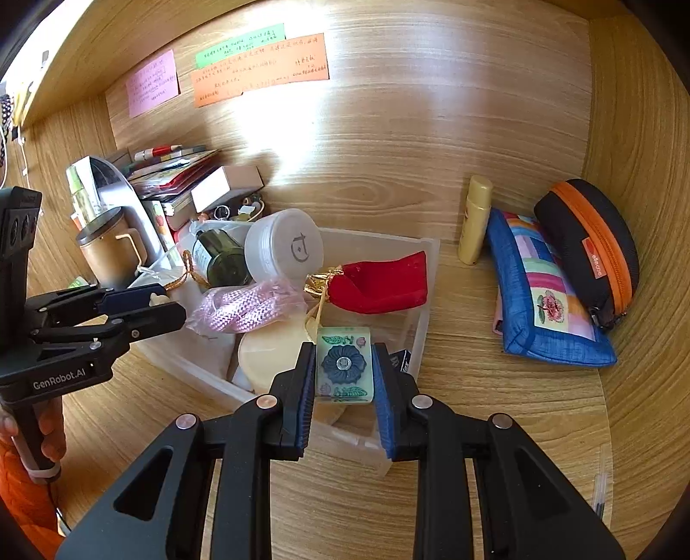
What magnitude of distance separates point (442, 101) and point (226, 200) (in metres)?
0.294

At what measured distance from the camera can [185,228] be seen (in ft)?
1.063

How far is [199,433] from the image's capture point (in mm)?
61

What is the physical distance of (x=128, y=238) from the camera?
0.287 metres

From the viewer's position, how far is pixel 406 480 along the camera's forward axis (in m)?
0.137

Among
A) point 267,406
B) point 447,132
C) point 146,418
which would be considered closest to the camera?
point 267,406

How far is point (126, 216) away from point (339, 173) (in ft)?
1.052

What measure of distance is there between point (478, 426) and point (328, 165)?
1.059 ft

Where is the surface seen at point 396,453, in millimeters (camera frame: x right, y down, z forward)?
(16, 47, 63)

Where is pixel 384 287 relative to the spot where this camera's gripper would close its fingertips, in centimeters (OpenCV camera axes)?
(2.7, -3.5, 3.9)

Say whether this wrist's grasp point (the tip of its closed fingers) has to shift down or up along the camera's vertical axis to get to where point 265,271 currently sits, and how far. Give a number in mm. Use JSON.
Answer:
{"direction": "up", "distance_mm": 47}

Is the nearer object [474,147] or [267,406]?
[267,406]

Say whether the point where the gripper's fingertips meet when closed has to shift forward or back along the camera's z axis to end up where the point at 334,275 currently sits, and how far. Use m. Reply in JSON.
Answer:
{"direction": "forward", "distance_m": 0.055}

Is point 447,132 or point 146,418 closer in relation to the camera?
point 146,418

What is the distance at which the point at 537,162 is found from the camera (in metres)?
0.226

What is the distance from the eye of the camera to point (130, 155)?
0.360 metres

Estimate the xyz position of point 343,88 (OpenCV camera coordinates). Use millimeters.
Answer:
(3, -226, 245)

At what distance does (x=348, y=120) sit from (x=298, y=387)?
296 mm

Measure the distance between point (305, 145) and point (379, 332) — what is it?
24.5cm

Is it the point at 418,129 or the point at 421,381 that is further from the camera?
the point at 418,129

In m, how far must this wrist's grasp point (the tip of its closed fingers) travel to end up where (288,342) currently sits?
0.035

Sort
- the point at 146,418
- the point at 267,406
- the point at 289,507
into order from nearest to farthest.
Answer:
the point at 267,406 < the point at 289,507 < the point at 146,418

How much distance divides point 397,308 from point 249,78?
0.333 meters

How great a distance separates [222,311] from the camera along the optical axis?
149mm

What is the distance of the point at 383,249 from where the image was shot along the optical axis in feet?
0.719

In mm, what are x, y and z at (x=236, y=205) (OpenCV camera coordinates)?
(-139, -107, 325)

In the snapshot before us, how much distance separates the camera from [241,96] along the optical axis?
0.271 metres
